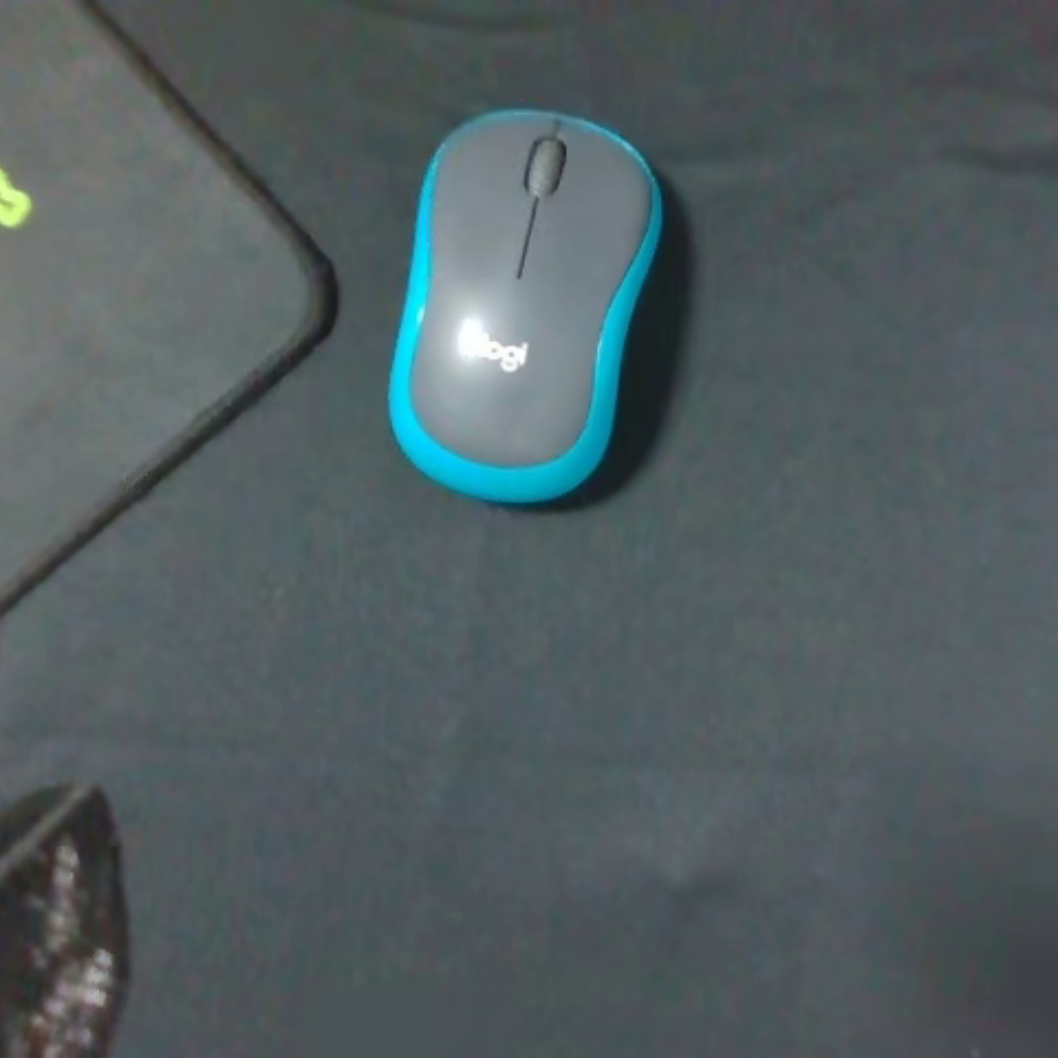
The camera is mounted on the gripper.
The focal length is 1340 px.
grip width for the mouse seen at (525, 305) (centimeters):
5.3
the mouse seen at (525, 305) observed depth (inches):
12.1
